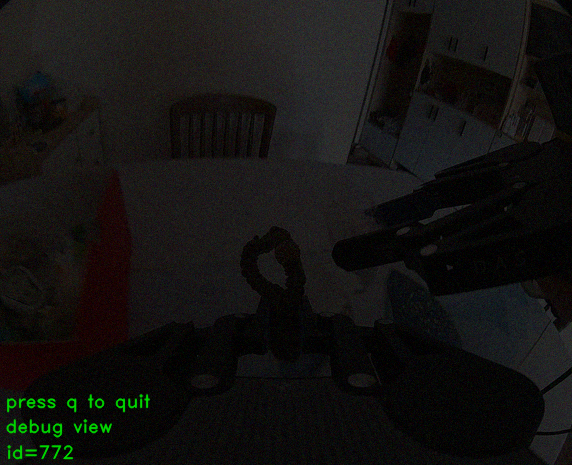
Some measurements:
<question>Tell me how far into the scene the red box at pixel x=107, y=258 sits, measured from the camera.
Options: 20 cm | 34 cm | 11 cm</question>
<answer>20 cm</answer>
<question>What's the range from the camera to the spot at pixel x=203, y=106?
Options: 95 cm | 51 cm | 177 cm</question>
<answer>95 cm</answer>
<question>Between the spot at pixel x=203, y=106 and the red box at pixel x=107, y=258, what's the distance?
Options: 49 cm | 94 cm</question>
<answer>94 cm</answer>
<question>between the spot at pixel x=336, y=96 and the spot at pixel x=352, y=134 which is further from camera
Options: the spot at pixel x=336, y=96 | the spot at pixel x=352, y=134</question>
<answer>the spot at pixel x=352, y=134</answer>
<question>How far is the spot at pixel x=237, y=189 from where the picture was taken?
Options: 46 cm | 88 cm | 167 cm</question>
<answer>46 cm</answer>
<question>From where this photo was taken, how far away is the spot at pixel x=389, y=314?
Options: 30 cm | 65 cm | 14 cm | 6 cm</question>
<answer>30 cm</answer>
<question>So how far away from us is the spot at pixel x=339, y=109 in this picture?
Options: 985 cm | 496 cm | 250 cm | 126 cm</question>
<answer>126 cm</answer>
